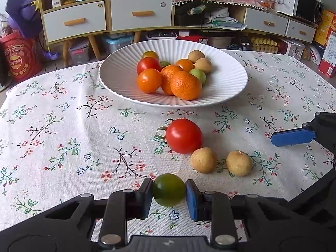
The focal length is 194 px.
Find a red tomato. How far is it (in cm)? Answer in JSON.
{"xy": [184, 135], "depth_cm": 18.0}
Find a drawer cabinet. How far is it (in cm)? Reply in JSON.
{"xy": [107, 15], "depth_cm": 86.6}
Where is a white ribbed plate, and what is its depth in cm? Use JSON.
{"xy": [229, 90], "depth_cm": 22.3}
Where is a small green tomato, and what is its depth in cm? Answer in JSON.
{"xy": [168, 193], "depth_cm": 14.1}
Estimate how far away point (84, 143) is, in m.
0.201
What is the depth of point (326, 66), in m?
1.267
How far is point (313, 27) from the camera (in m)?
1.206
